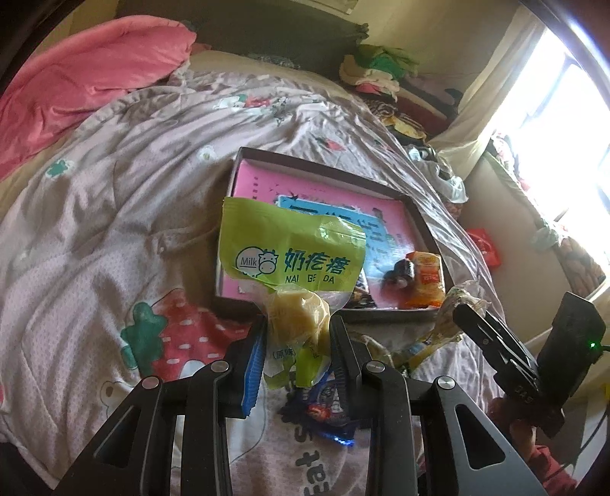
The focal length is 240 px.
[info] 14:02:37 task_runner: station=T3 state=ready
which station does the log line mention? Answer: station T3
Which object has the greater depth, the green milk-curd packet at (294, 248) or the small dark round sweet at (400, 273)? Answer: It would be the small dark round sweet.
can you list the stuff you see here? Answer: there's a gripper holding a green snack packet, a shallow pink-lined box, some wrapped snacks, a printed bedcover, a pink bundle of bedding, a pile of folded cloth and a bright window.
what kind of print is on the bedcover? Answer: strawberries and lettering
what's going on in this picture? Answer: a gripper is holding a green-topped snack packet over a bed, with an open box of snacks just behind it and another gripper off to the right.
